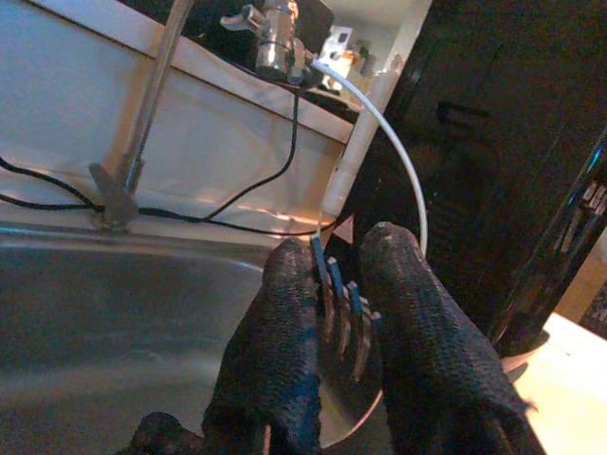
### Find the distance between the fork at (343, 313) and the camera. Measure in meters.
0.082 meters.

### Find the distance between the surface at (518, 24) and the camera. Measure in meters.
0.409 meters.

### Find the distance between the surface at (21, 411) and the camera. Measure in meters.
0.391 meters.

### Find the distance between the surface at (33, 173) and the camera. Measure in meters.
0.382 meters.

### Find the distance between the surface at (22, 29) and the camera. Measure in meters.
0.356 meters.

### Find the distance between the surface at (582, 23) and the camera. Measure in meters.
0.366 meters.

